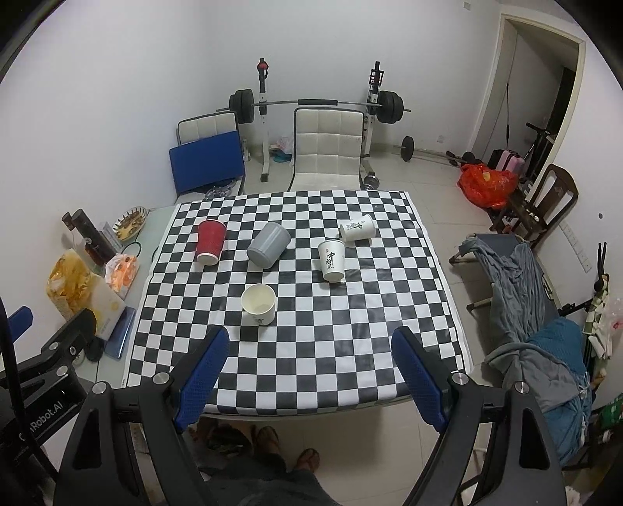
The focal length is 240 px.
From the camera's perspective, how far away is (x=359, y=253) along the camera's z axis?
687 mm

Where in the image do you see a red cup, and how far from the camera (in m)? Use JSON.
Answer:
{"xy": [210, 242], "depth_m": 0.626}

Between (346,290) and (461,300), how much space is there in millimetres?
1251

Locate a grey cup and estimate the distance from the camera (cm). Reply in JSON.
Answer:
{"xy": [269, 245], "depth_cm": 60.9}

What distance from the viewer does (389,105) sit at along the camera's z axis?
167.4cm

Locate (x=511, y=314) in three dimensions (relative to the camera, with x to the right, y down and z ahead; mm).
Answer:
(1189, 296, 1016)

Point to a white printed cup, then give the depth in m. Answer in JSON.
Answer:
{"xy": [332, 260], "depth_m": 0.599}

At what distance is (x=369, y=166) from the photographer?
7.340ft

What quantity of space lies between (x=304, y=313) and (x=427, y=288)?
352 millimetres

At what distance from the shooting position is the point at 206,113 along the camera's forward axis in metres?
1.68

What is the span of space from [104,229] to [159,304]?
1.169ft

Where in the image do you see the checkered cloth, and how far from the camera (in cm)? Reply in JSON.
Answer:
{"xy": [351, 350], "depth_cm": 52.2}

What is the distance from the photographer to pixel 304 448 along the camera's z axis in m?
0.92

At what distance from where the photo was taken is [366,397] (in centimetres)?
45.7

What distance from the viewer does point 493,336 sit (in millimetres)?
1093

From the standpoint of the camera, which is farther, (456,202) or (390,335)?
(456,202)

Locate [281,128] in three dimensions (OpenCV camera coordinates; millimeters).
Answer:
(-288, -1418, 2214)

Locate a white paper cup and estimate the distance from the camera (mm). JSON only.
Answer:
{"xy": [258, 304], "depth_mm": 503}

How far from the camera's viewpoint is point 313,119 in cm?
119.3

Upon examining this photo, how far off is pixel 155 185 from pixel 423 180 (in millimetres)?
2388

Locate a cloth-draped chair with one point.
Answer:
(526,296)

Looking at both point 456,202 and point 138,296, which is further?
point 456,202

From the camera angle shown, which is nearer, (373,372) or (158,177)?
(373,372)
